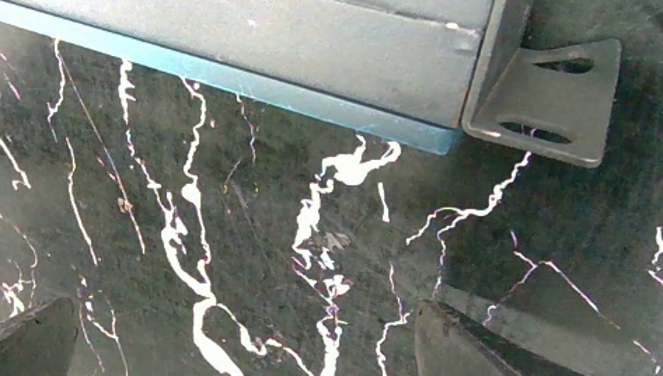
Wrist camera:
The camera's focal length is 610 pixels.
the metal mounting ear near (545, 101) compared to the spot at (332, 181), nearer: metal mounting ear near (545, 101)
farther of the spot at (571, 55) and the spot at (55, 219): spot at (55, 219)
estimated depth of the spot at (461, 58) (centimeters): 9
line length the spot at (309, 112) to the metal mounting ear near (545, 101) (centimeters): 4
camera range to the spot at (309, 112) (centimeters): 11
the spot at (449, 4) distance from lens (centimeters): 9
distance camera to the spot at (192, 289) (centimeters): 21
